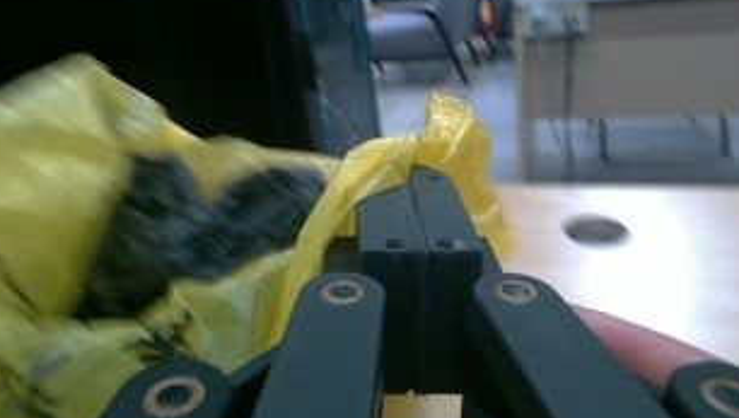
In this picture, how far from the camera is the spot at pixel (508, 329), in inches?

2.6

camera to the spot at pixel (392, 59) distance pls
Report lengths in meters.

3.157

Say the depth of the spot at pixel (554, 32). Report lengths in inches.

55.9

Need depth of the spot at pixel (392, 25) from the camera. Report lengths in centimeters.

306.8

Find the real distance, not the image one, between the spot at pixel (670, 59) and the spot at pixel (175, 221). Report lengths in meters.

1.531

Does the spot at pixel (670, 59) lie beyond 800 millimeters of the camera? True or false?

true

